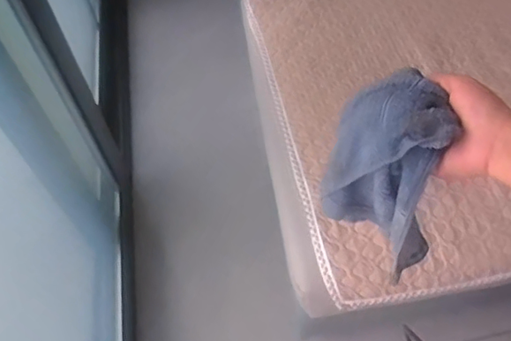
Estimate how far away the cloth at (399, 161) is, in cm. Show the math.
Endpoints: (446, 92), (393, 280)
Physical size ~ 19.9 cm
Size in the image = sqrt((446 - 393)**2 + (280 - 92)**2) = 195 px
Focal length ~ 550 px
Distance = focal length * physical size / size in the image = 550 * 19.9 / 195 = 56.1 cm
